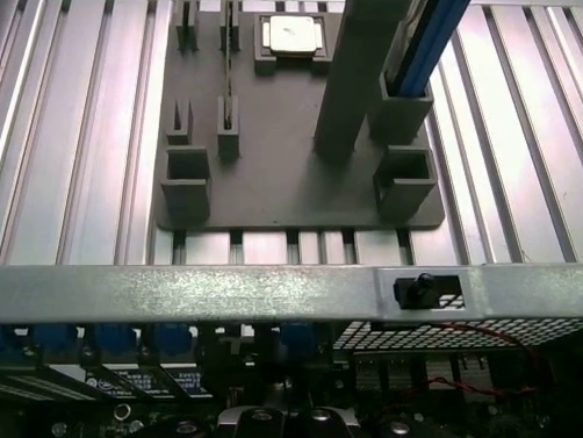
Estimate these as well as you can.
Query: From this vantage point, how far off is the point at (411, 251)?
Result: Roughly 32.9 centimetres from the viewpoint.
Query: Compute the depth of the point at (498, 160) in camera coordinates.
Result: About 37.3 centimetres from the camera.
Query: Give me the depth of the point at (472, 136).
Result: Around 38.3 centimetres.
